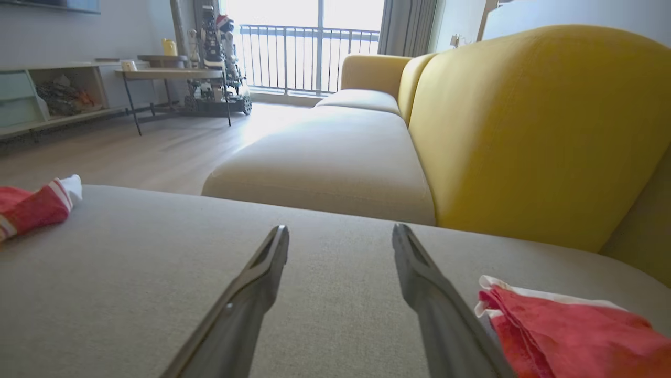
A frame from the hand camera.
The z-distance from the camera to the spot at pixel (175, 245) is 304 millimeters.
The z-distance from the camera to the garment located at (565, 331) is 187 millimeters.
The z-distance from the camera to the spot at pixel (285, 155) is 685 millimeters.
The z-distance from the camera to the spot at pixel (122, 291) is 238 millimeters.
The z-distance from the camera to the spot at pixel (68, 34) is 1904 millimeters.
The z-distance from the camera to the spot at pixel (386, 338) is 216 millimeters.
